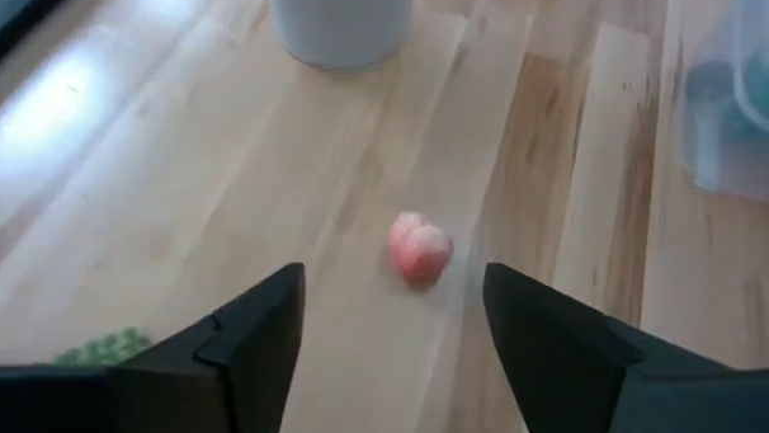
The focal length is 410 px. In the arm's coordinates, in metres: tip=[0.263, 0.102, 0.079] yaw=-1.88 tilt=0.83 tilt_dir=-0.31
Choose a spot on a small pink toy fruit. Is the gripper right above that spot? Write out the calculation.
Small pink toy fruit: at (420, 243)
Spot straight below the gripper: (388, 347)
Gap right in the picture ~ 0.014 m
Gap up in the picture ~ 0.040 m
Picture right, in the arm's axes = (cos(yaw), sin(yaw)) = (cos(-1.88), sin(-1.88)) = (-0.304, -0.953)
Picture up, in the arm's axes = (-sin(yaw), cos(yaw)) = (0.953, -0.304)
Move = gap right * picture right + gap up * picture up = 0.014 * (-0.304, -0.953) + 0.040 * (0.953, -0.304) = (0.034, -0.026) m
Target = tip + move = (0.263, 0.102) + (0.034, -0.026) = (0.297, 0.076) m
Length of the move = sqrt(0.034**2 + (-0.026)**2) = 0.043 m
Lined up (within 0.02 m)? 0.043 >= 0.02, so no
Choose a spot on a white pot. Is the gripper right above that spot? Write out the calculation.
White pot: at (341, 19)
Spot straight below the gripper: (388, 347)
Gap right in the picture ~ -0.024 m
Gap up in the picture ~ 0.174 m
Picture right, in the arm's axes = (cos(yaw), sin(yaw)) = (cos(-1.88), sin(-1.88)) = (-0.304, -0.953)
Picture up, in the arm's axes = (-sin(yaw), cos(yaw)) = (0.953, -0.304)
Move = gap right * picture right + gap up * picture up = -0.024 * (-0.304, -0.953) + 0.174 * (0.953, -0.304) = (0.173, -0.030) m
Target = tip + move = (0.263, 0.102) + (0.173, -0.030) = (0.436, 0.072) m
Length of the move = sqrt(0.173**2 + (-0.030)**2) = 0.176 m
Lined up (within 0.02 m)? 0.176 >= 0.02, so no
